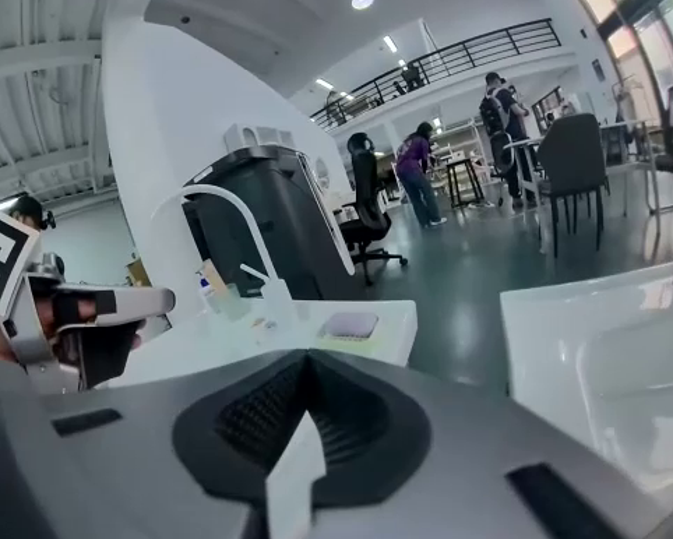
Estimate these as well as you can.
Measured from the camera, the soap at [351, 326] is thirty-eight centimetres away.
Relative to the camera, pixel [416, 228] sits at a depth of two hundred fifty-five centimetres.
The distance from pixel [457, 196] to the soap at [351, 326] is three hundred thirty-nine centimetres.
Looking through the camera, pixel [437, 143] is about four hundred thirty-four centimetres away.
